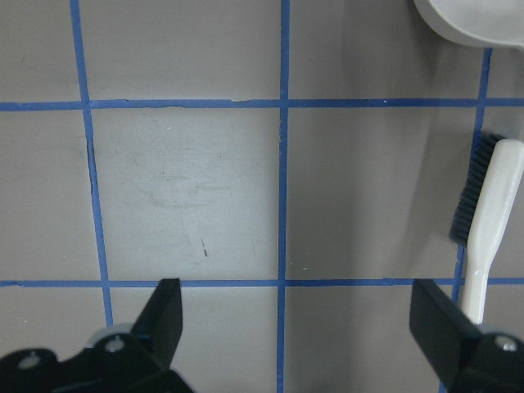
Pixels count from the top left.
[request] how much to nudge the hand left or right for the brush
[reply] 22.9 centimeters right.
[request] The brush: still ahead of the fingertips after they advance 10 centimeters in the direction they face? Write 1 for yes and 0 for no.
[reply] 1
